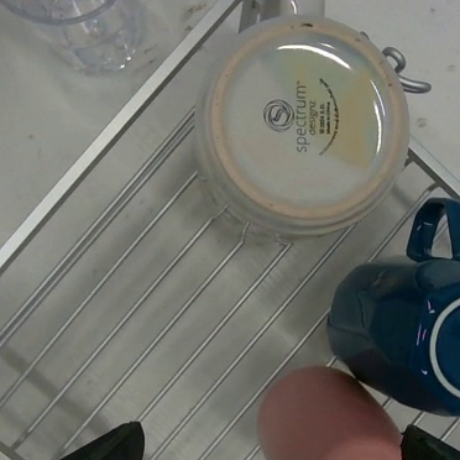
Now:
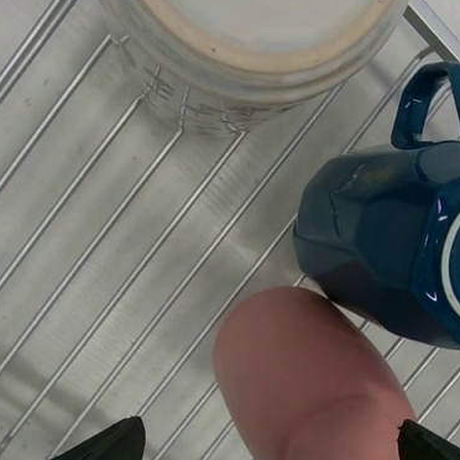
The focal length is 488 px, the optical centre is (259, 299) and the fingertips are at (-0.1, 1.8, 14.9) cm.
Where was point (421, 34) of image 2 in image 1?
[428, 174]
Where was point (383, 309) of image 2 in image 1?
[394, 385]
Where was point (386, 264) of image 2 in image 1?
[391, 347]
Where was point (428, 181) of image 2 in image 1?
[422, 287]
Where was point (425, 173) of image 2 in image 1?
[421, 282]
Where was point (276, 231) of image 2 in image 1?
[313, 321]
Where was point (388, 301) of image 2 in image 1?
[396, 377]
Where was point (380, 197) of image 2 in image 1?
[387, 297]
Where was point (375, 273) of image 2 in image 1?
[384, 355]
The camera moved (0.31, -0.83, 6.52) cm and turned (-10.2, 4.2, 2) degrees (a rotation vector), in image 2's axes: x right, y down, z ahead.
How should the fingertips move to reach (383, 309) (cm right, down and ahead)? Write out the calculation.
Match in image 1: (394, 385)
Lens distortion: small
Corrected for the turn = (394, 385) rotated by (10.2, -4.2, -2) degrees = (356, 293)
Disparity in x = 356 - 383 = -27 px
Pixels from centre = 356 - 259 = 97 px
Depth = (focal length * move right - pixels from centre * move ahead) / disparity = (488 * 0.31 - 97 * 6.52) / (-27) = (151.28 - 632.44) / (-27) = -481.16 / (-27) = 17.8 cm
Right of the camera = (x - centre x) * depth / focal length = (383 - 259) * 17.8 / 488 = 4.5 cm
Down from the camera = (y - centre y) * depth / focal length = (309 - 299) * 17.8 / 488 = 0.4 cm
Offset = (right, down, depth) - fingertips = (4.5, 0.4, 17.8) - (-0.1, 1.8, 14.9) = (4.6, -1.4, 2.9) cm
Would the fingertips close on that exact spot? no
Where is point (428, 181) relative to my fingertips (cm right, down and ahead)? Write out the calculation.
Match in image 1: (422, 287)
Lens distortion: small
Corrected for the turn = (422, 287) rotated by (10.2, -4.2, -2) degrees = (384, 195)
Disparity in x = 384 - 428 = -44 px
Pixels from centre = 384 - 259 = 125 px
Depth = (focal length * move right - pixels from centre * move ahead) / disparity = (488 * 0.31 - 125 * 6.52) / (-44) = (151.28 - 815) / (-44) = -663.72 / (-44) = 15.1 cm
Right of the camera = (x - centre x) * depth / focal length = (428 - 259) * 15.1 / 488 = 5.2 cm
Down from the camera = (y - centre y) * depth / focal length = (181 - 299) * 15.1 / 488 = -3.7 cm
Offset = (right, down, depth) - fingertips = (5.2, -3.7, 15.1) - (-0.1, 1.8, 14.9) = (5.3, -5.5, 0.2) cm
Would the fingertips close on that exact spot? no
